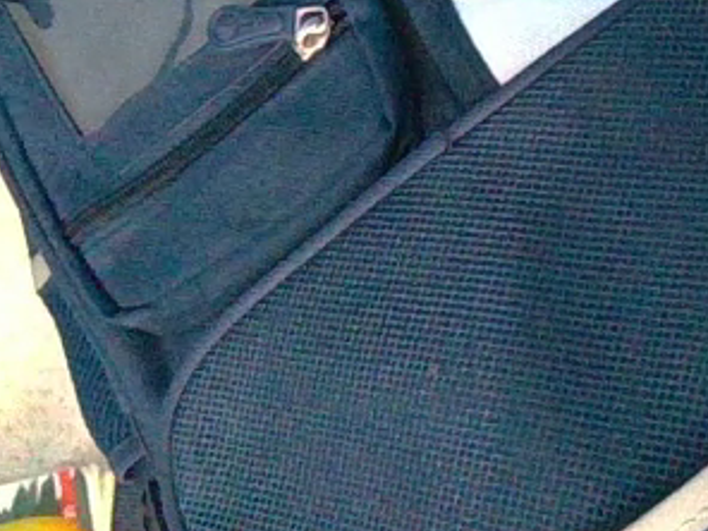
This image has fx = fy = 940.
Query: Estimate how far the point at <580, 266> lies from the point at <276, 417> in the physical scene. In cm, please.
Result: 9 cm
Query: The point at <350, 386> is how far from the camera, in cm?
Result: 23 cm
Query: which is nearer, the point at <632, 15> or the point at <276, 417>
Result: The point at <632, 15>
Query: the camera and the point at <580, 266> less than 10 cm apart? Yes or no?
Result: No
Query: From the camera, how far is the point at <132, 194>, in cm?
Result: 29 cm
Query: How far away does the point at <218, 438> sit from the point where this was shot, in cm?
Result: 25 cm
